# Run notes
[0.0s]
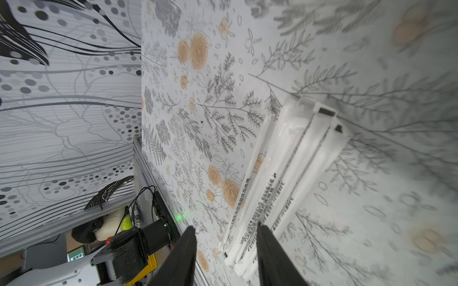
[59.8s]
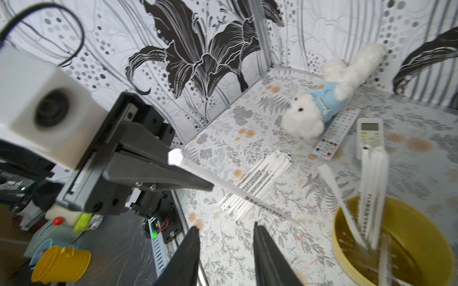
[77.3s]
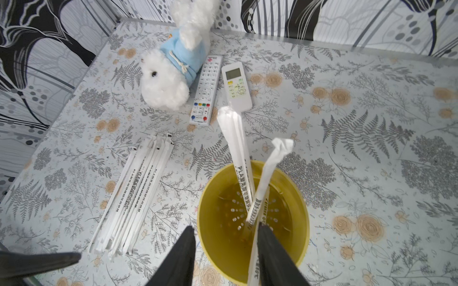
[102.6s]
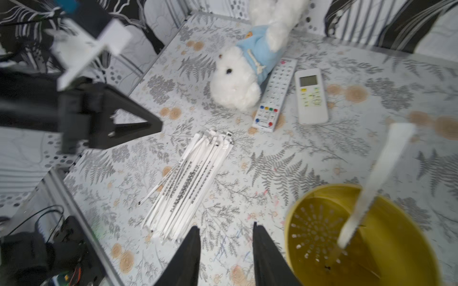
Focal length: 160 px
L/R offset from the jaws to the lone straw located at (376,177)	right: 126 mm
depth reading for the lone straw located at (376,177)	137 mm
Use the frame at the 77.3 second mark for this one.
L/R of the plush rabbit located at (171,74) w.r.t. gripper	left
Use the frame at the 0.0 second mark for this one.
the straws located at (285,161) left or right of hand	right
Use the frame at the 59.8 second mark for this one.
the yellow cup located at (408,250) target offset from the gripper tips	right: 291 mm / down: 171 mm / forward: 98 mm
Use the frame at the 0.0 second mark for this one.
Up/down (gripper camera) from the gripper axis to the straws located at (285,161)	up
